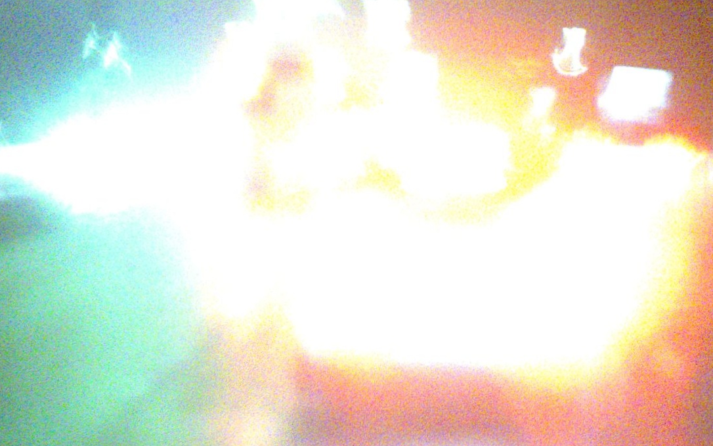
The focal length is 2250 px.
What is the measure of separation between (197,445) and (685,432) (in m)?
2.55

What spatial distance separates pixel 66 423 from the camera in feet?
39.1

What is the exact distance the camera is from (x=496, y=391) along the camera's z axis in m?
11.4

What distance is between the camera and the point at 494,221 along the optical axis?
11.6 metres

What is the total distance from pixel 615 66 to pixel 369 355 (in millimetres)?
63107

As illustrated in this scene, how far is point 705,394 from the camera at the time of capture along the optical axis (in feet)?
43.1

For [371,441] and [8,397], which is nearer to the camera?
[371,441]

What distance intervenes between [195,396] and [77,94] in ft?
112

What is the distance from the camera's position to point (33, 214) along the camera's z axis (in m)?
34.5

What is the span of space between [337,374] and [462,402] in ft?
2.81

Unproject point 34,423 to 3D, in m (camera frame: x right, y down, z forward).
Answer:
(-1.69, 1.05, 11.93)

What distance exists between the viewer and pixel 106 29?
154ft

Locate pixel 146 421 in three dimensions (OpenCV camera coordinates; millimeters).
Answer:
(-1121, 1053, 12131)

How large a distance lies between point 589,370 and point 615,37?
63.0 metres

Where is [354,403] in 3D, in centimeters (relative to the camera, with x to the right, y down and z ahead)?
(-1, 91, 1151)

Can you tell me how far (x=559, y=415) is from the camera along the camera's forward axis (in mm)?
11438

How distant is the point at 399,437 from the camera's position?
11424mm

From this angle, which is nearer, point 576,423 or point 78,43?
point 576,423

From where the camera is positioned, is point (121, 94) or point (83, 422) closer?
point (83, 422)

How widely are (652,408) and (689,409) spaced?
2.92 ft

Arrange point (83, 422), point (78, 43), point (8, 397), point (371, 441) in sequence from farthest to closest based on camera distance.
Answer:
1. point (78, 43)
2. point (8, 397)
3. point (83, 422)
4. point (371, 441)

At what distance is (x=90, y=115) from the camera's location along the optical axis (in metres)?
46.6

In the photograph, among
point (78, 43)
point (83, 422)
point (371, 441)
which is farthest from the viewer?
point (78, 43)
